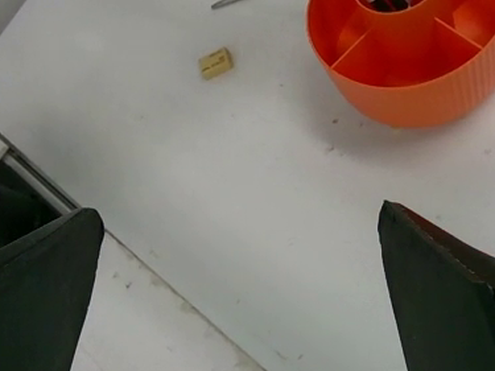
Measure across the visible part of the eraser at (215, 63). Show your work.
Real size ~ 3.8 cm
Endpoints: (200, 71), (231, 55)
Apparent size = sqrt((231 - 200)**2 + (71 - 55)**2) = 35 px
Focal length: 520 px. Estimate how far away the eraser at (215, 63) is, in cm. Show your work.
Depth = focal length * real size / apparent size = 520 * 3.8 / 35 = 56.5 cm
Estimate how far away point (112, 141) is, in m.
0.57
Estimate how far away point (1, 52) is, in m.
0.73
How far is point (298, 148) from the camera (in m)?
0.47
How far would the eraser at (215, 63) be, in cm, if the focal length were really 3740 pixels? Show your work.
Depth = focal length * real size / apparent size = 3740 * 3.8 / 35 = 406.1 cm
